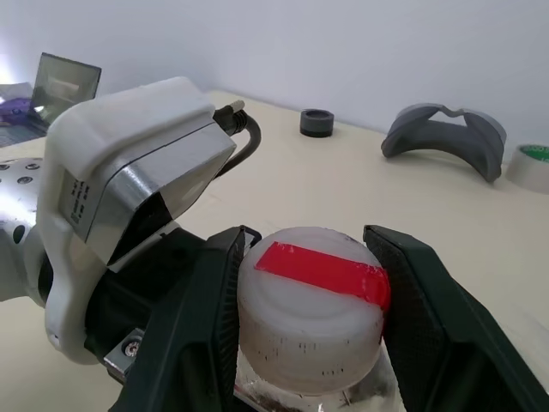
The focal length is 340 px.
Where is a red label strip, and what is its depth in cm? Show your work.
Pixel: (334, 274)
Edge pixels: (266, 250), (390, 292)
Size in the image = √((390 - 266)² + (292 - 250)²) = 131 px
True size ≈ 3.1 cm
Depth = focal length × true size / size in the image = 340 × 3.1 / 131 = 8.0 cm
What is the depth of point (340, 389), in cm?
7.9
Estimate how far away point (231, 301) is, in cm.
7.3
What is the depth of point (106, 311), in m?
0.12
